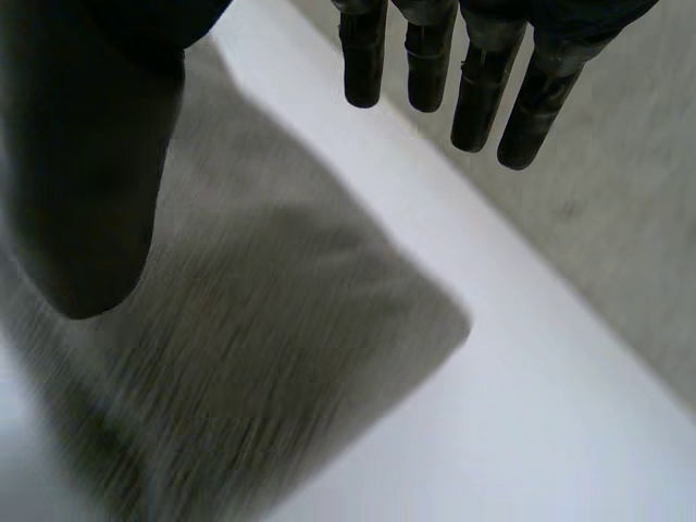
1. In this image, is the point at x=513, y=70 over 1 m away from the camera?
no
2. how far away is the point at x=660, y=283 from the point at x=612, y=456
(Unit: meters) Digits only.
0.248
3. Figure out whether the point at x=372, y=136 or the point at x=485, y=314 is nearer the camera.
point at x=485, y=314
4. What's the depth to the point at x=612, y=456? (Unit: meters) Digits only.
0.414
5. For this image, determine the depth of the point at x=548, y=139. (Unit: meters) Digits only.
0.591
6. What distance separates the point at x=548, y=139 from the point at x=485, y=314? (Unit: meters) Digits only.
0.294
